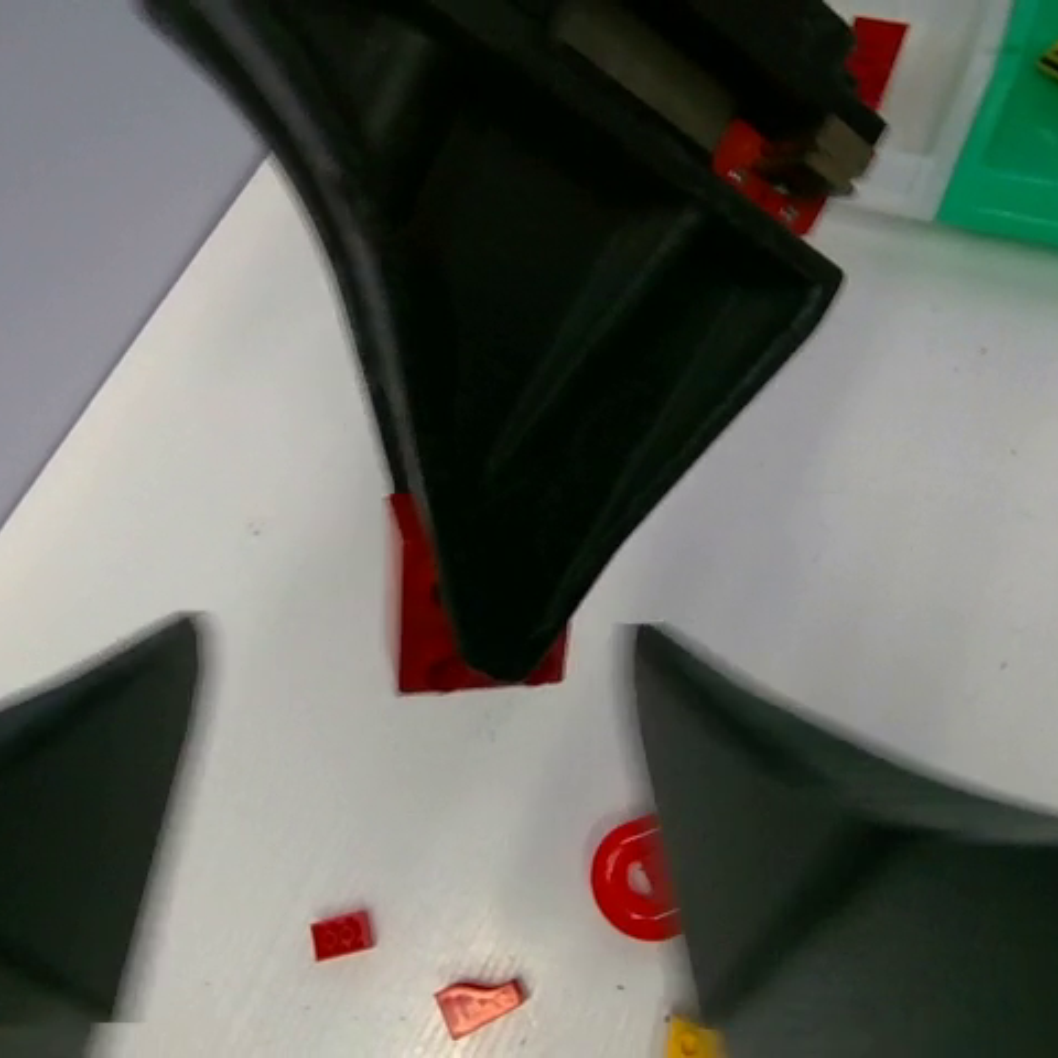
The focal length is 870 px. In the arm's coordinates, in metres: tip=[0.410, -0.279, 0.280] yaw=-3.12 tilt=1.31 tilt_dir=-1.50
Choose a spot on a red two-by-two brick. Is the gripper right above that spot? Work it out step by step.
Red two-by-two brick: at (430, 660)
Spot straight below the gripper: (552, 815)
Error right in the image: about 0.002 m
Error up in the image: about -0.003 m
Image right, in the arm's axes = (cos(yaw), sin(yaw)) = (cos(-3.12), sin(-3.12)) = (-1.000, -0.022)
Image up, in the arm's axes = (-sin(yaw), cos(yaw)) = (0.022, -1.000)
Move = error right * image right + error up * image up = 0.002 * (-1.000, -0.022) + (-0.003) * (0.022, -1.000) = (-0.002, 0.003) m
New position = tip + move = (0.410, -0.279) + (-0.002, 0.003) = (0.408, -0.276) m
Distance to move = sqrt((-0.002)^2 + 0.003^2) = 0.004 m
Lined up (within 0.02 m)? 0.004 < 0.02, so yes
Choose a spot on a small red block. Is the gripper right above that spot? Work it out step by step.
Small red block: at (347, 935)
Spot straight below the gripper: (552, 815)
Error right in the image: about -0.091 m
Error up in the image: about -0.050 m
Image right, in the arm's axes = (cos(yaw), sin(yaw)) = (cos(-3.12), sin(-3.12)) = (-1.000, -0.022)
Image up, in the arm's axes = (-sin(yaw), cos(yaw)) = (0.022, -1.000)
Move = error right * image right + error up * image up = -0.091 * (-1.000, -0.022) + (-0.050) * (0.022, -1.000) = (0.090, 0.052) m
New position = tip + move = (0.410, -0.279) + (0.090, 0.052) = (0.500, -0.227) m
Distance to move = sqrt(0.090^2 + 0.052^2) = 0.104 m
Lined up (within 0.02 m)? 0.104 >= 0.02, so no
